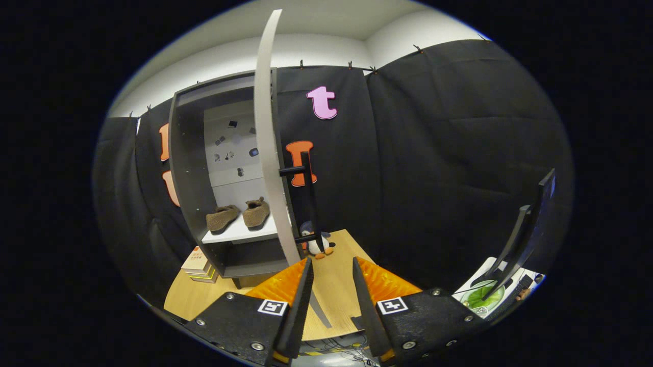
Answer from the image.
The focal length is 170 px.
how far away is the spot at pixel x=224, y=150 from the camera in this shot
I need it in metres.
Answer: Approx. 0.652 m.
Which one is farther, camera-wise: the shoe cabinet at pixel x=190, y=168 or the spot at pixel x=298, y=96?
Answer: The spot at pixel x=298, y=96.
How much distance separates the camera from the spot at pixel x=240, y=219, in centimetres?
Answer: Approx. 62.9 cm.
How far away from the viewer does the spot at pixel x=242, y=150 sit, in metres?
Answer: Approx. 0.685 m.
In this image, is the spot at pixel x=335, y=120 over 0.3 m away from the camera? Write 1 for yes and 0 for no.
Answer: 1
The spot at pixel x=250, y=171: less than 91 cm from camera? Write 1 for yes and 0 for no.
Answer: 1
